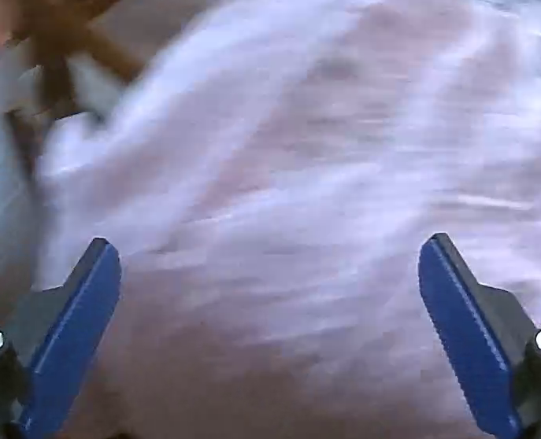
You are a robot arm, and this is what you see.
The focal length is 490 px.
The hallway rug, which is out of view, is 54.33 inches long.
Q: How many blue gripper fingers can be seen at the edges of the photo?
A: There are two blue gripper fingers.
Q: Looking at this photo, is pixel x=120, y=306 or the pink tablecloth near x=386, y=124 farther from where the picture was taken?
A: The pink tablecloth near x=386, y=124
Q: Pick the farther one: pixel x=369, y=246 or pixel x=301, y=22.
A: Pixel x=301, y=22
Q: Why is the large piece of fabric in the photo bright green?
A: It isn't green; it's pale pinkish-white.
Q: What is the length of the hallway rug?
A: The hallway rug is 54.33 inches long.
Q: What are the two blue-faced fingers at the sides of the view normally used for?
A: Gripping and holding objects
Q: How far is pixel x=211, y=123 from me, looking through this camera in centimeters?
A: 21cm
